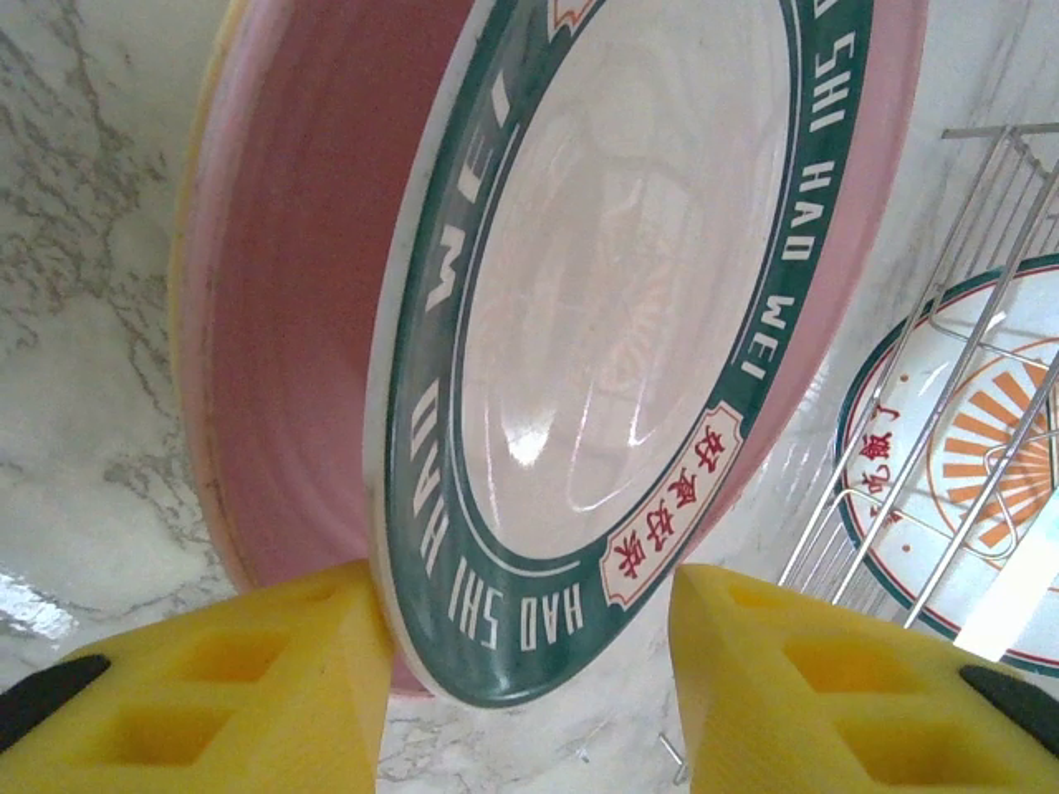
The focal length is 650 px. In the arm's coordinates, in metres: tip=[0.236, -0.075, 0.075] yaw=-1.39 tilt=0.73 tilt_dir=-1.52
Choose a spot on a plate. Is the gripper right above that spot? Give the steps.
Plate: at (626, 263)
Where the gripper would land: (462, 527)
Error right in the image ≈ 0.077 m
Error up in the image ≈ 0.013 m
Image right, in the arm's axes = (cos(yaw), sin(yaw)) = (cos(-1.39), sin(-1.39)) = (0.180, -0.984)
Image up, in the arm's axes = (-sin(yaw), cos(yaw)) = (0.984, 0.180)
Move = error right × image right + error up × image up = 0.077 × (0.180, -0.984) + 0.013 × (0.984, 0.180) = (0.027, -0.073) m
Goal = tip + move = (0.236, -0.075) + (0.027, -0.073) = (0.263, -0.148) m
Length of the move = √(0.027² + (-0.073)²) = 0.078 m
Lined up (within 0.02 m)? 0.078 ≥ 0.02, so no
